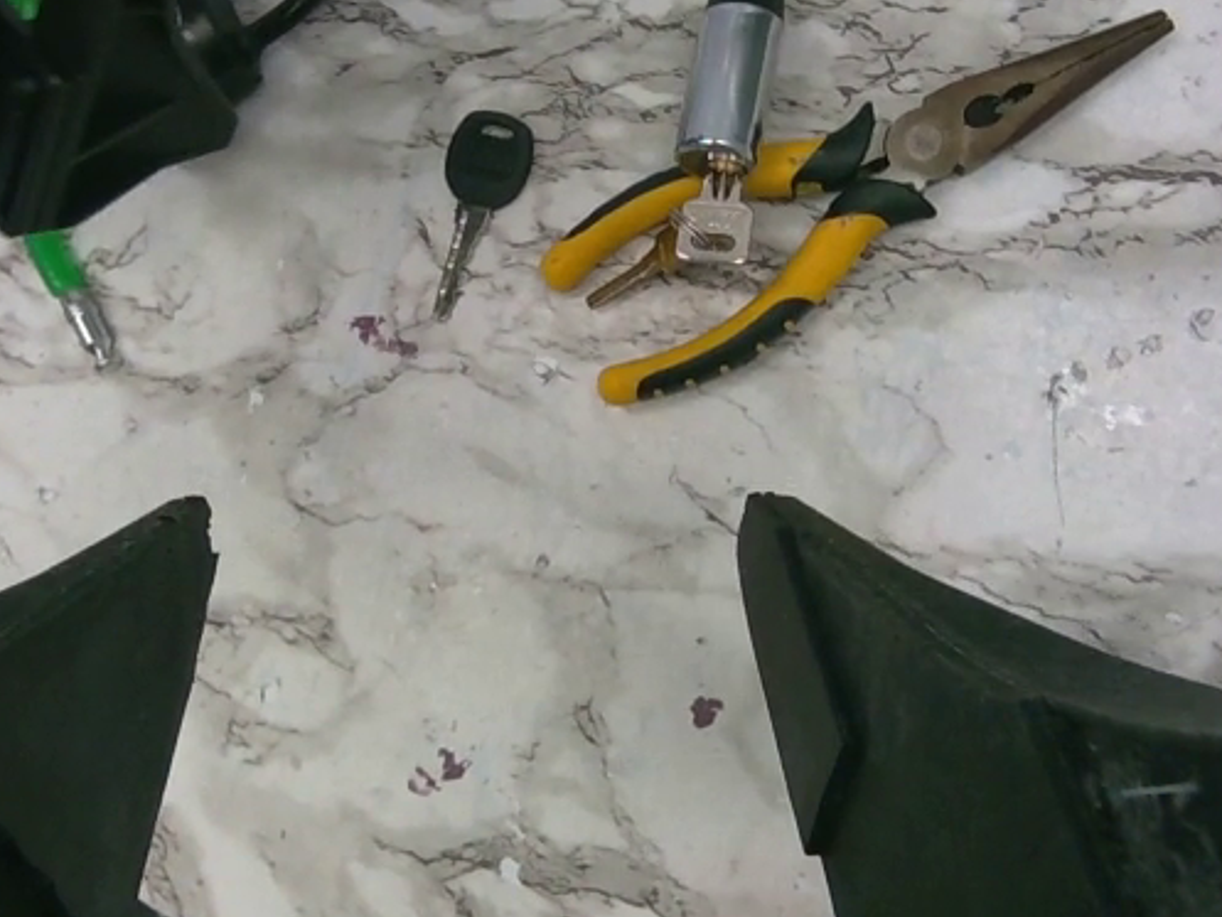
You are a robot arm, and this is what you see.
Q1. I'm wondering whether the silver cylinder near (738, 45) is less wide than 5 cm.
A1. Yes

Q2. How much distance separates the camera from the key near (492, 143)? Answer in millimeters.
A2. It's roughly 288 mm from the lens.

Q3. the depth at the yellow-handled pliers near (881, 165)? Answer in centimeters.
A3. The depth is 24 cm.

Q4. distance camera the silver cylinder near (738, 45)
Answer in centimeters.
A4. It's 24 cm away.

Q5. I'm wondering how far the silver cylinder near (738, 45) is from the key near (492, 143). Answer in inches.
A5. They're about 3 in apart.

